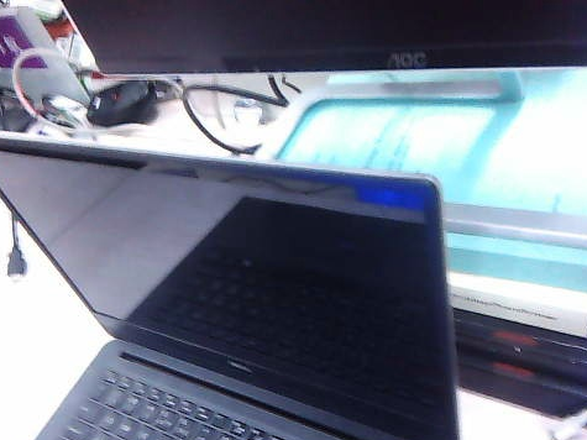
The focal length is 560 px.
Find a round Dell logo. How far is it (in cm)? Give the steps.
Position in the image: (402, 61)
Edge pixels: (388, 60), (426, 60)
Span in the image = 426 - 388 = 38 px
True span: about 2.2 cm
Depth = focal length * true span / span in the image = 560 * 2.2 / 38 = 32.4 cm
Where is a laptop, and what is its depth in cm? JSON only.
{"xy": [270, 382], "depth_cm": 41.4}
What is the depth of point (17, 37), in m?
0.77
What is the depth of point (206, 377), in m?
0.45
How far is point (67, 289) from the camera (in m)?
0.60
